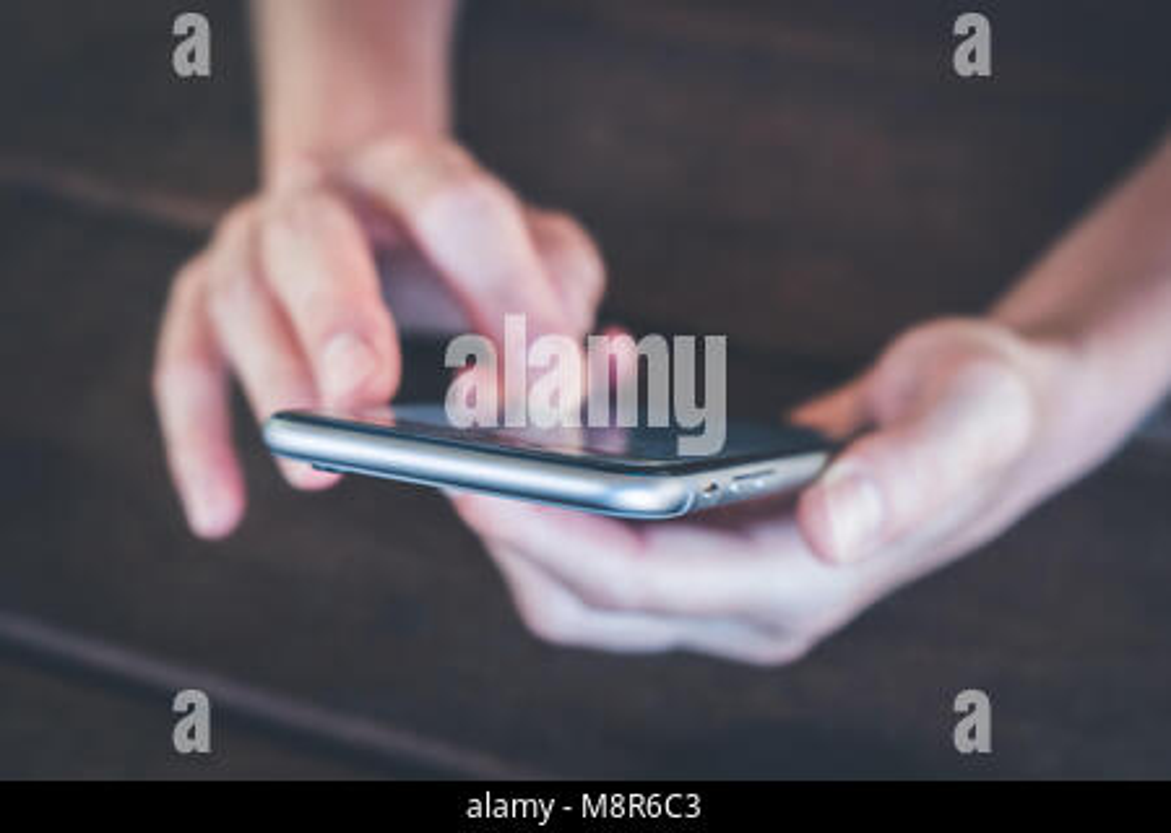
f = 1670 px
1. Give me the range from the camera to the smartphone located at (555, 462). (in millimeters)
approx. 370 mm
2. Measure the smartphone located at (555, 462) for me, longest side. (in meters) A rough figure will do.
approx. 0.12 m
